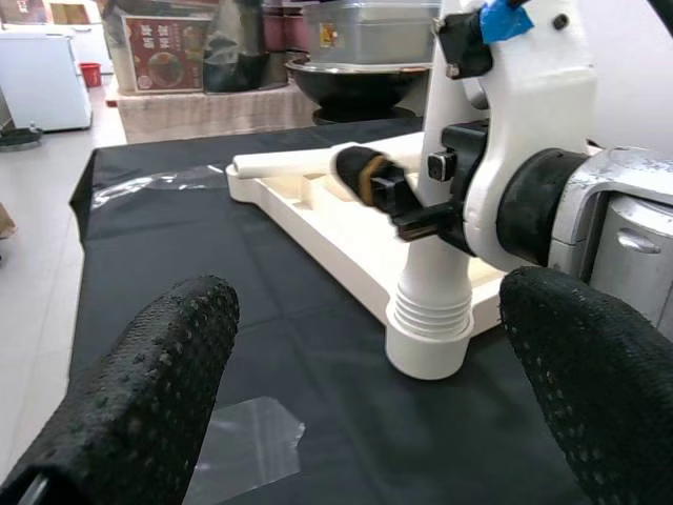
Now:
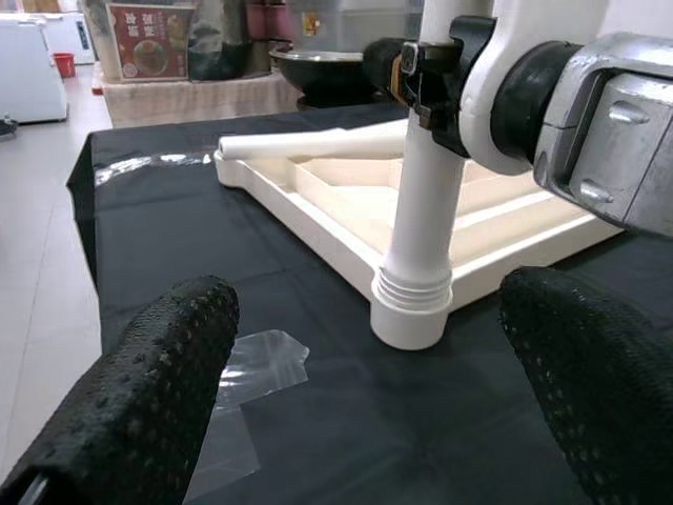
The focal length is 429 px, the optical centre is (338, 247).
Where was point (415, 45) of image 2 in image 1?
moved
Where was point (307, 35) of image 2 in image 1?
[325, 46]
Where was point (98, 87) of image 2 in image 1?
[112, 100]
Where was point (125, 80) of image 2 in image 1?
[140, 92]
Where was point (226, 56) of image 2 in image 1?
[242, 67]
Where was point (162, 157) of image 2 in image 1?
[165, 178]
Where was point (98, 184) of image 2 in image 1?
[95, 207]
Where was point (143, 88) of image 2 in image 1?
[157, 100]
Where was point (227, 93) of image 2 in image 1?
[242, 105]
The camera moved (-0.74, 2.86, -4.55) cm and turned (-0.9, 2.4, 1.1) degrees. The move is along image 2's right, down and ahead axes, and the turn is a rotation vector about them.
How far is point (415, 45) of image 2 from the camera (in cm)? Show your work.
Same point in image 1: it moved, so can't triangulate
Depth by eye ~ 17.7 cm
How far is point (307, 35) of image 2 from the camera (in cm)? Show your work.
Same point in image 1: (325, 46)
Lens distortion: small
Without the rotation = (325, 46) rotated by (0.9, -2.4, -1.1) degrees = (303, 38)
Shift in x = 303 - 307 = -4 px, too small to triangulate
Depth by eye ~ 100.4 cm
